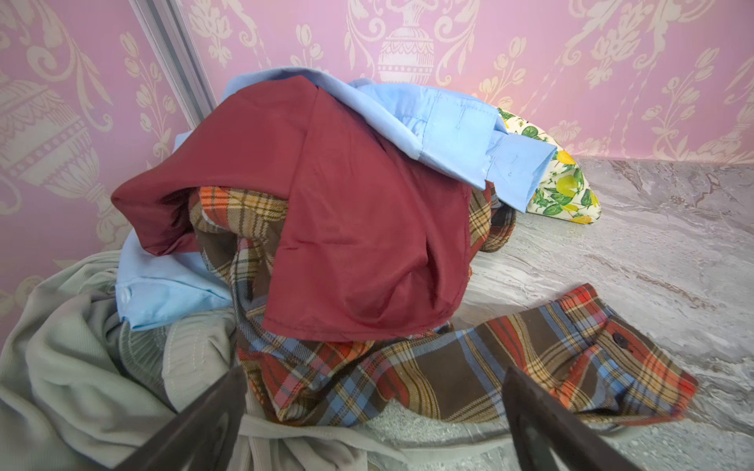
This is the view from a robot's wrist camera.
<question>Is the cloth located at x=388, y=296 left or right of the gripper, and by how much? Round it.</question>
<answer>1 centimetre right</answer>
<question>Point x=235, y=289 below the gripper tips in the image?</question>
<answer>no</answer>
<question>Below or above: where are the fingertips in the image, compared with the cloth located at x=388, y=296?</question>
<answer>below</answer>
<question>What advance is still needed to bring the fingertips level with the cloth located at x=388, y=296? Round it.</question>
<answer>about 7 centimetres</answer>
